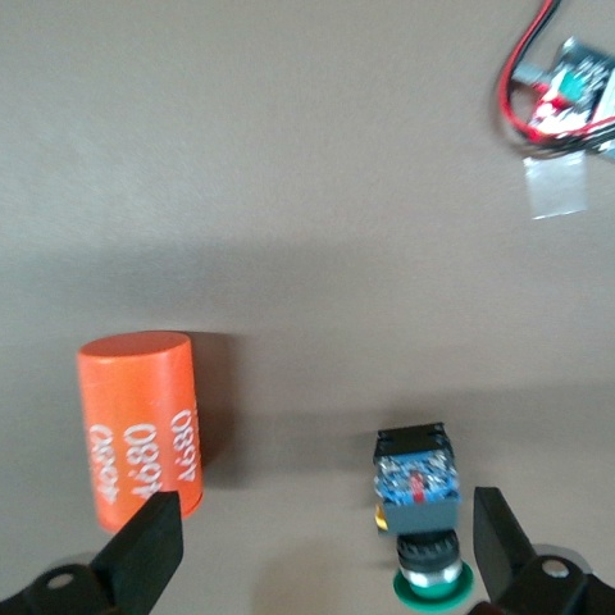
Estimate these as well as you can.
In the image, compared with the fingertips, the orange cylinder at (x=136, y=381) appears higher.
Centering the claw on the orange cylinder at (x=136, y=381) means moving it 8.3 centimetres to the left and 3.0 centimetres up.
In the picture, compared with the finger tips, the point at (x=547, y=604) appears lower.
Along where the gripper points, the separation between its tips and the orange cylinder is 4.3 centimetres.
